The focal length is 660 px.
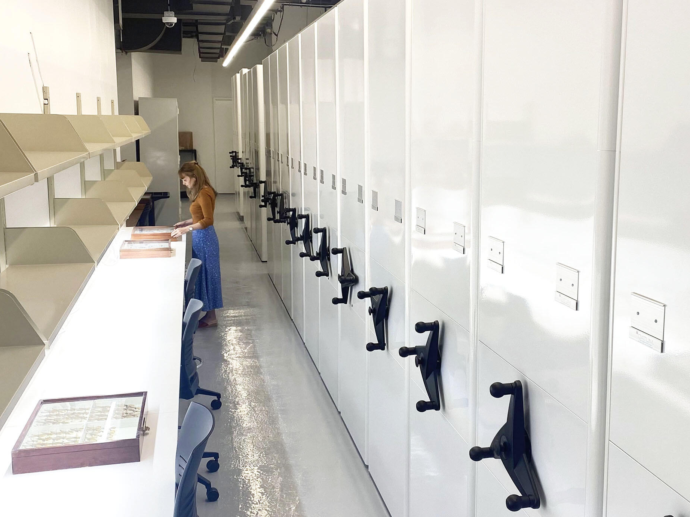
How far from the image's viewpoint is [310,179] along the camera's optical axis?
180 inches

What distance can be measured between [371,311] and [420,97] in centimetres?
99

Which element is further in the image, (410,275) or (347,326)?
(347,326)

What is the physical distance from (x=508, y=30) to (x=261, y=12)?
3.65 metres

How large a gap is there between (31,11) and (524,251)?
8.73 feet

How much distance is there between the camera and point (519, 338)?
1.63 metres

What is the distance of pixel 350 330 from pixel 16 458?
1898 mm

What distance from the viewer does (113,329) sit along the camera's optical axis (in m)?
3.46

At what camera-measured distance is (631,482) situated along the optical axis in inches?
48.2

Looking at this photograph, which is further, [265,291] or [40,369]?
[265,291]

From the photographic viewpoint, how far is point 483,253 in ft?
5.89

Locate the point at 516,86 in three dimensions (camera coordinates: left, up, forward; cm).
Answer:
(-41, 41, 157)

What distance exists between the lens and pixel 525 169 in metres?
1.54

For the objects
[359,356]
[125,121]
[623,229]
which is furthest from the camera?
[125,121]

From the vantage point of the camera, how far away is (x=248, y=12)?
8756 mm

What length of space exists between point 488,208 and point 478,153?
16 cm

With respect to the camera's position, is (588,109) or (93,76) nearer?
(588,109)

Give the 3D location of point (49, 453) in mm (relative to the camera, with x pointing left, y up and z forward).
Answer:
(942, -622, 2111)

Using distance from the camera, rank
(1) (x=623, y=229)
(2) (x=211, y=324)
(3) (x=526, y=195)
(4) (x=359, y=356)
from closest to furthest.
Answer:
(1) (x=623, y=229)
(3) (x=526, y=195)
(4) (x=359, y=356)
(2) (x=211, y=324)

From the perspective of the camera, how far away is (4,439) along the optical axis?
232 cm

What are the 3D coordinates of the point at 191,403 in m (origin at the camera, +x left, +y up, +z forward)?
(0.59, -0.55, 2.52)

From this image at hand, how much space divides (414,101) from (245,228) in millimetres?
9040

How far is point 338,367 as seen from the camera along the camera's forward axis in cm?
405
